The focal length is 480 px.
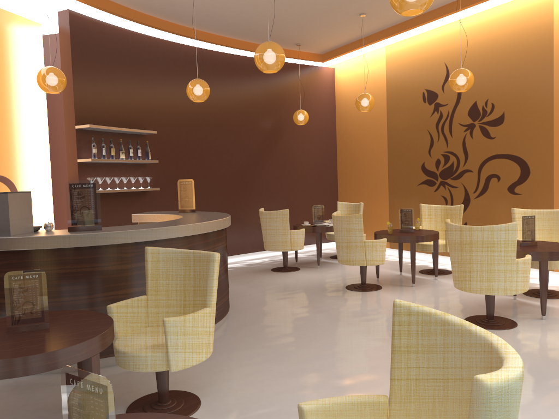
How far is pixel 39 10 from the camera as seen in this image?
6.58 meters

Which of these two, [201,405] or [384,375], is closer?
[201,405]

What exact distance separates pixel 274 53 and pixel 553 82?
4.14m

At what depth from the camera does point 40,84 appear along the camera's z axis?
17.0 ft

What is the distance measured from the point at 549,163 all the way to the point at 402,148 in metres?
2.69

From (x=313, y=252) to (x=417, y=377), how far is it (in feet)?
26.5

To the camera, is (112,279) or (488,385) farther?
(112,279)

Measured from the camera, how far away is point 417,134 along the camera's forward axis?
8.43m

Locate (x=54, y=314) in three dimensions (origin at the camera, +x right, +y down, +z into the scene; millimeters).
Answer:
(-1386, 648, 2986)

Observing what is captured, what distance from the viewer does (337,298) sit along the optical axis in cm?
588

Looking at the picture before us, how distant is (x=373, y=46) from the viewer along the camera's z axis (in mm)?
8941

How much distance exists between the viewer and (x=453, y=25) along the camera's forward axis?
25.2 ft

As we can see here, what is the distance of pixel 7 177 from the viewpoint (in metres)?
6.30

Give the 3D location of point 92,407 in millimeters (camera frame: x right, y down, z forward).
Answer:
(-447, 474, 1156)

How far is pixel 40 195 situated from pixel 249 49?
4.40m

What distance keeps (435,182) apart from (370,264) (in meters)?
2.82

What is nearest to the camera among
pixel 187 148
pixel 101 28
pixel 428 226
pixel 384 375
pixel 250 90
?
pixel 384 375

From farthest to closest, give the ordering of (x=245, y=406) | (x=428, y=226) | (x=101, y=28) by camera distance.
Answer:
(x=428, y=226) → (x=101, y=28) → (x=245, y=406)

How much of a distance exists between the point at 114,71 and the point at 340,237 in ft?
13.3

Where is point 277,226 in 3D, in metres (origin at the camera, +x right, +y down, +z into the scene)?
(-0.04, 0.26, 7.51)

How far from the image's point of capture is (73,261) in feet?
12.3

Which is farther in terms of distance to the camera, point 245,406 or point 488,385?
point 245,406

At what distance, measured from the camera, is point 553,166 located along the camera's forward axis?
647 cm
